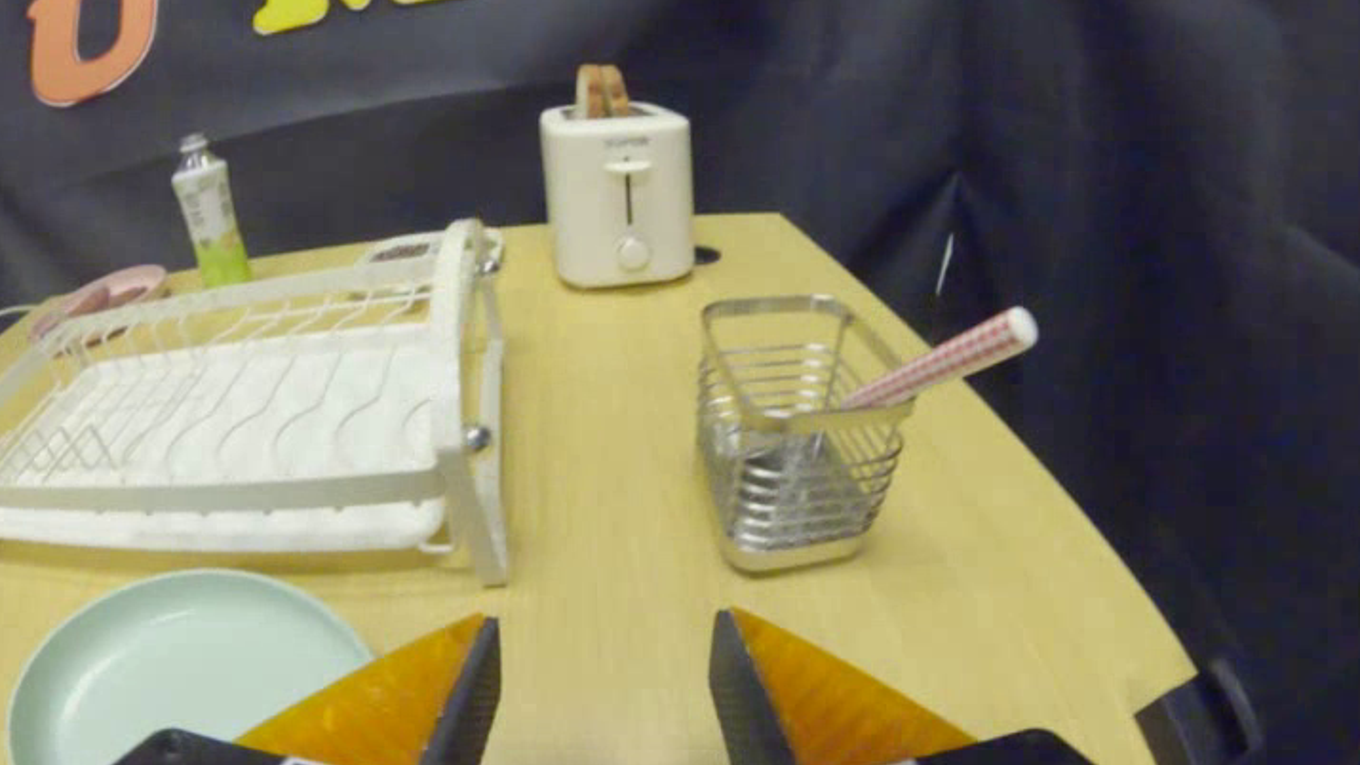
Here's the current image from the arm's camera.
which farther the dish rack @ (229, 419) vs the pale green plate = The dish rack
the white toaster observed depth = 458 millimetres
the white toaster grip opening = 120 millimetres
